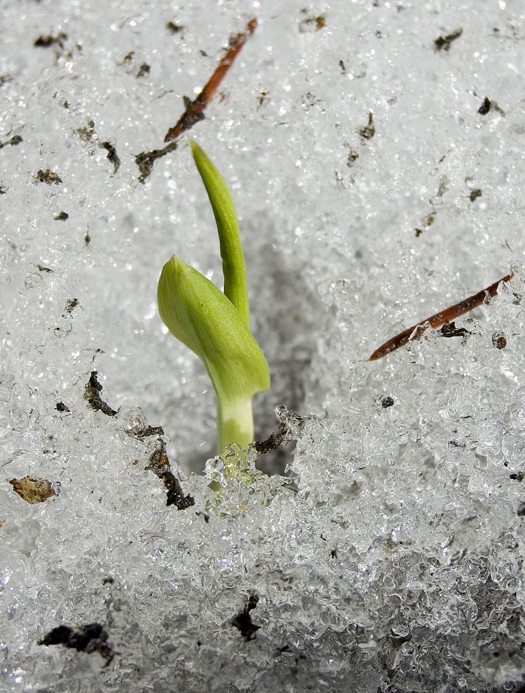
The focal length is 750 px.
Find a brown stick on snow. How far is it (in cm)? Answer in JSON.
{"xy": [193, 106], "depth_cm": 12.4}
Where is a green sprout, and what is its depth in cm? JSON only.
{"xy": [218, 316], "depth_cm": 9.2}
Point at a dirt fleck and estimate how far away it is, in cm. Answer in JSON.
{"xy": [80, 639], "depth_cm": 9.5}
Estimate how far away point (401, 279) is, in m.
0.115
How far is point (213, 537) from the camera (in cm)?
9.7
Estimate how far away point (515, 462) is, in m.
0.097
